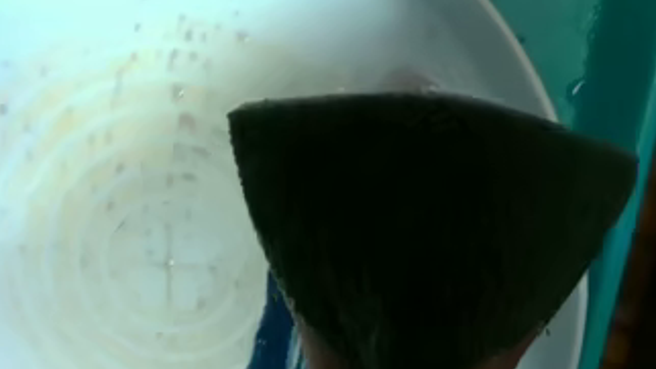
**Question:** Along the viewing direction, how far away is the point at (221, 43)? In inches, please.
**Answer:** 5.9 in

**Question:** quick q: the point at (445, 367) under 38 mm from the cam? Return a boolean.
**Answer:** false

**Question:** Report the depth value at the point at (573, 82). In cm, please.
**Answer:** 14.4 cm

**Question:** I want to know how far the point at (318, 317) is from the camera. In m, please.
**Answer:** 0.085 m

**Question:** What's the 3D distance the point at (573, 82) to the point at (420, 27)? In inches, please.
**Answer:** 1.5 in

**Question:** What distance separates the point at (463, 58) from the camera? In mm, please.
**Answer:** 144 mm

